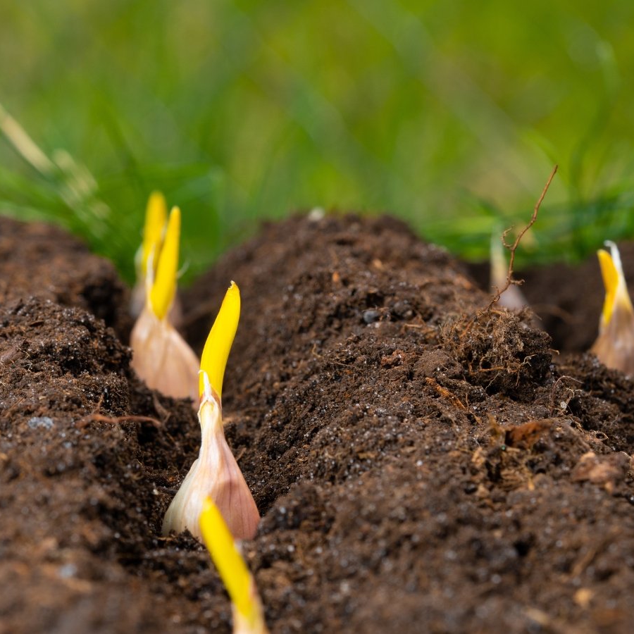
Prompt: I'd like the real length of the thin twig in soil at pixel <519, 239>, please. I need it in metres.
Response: 0.042 m

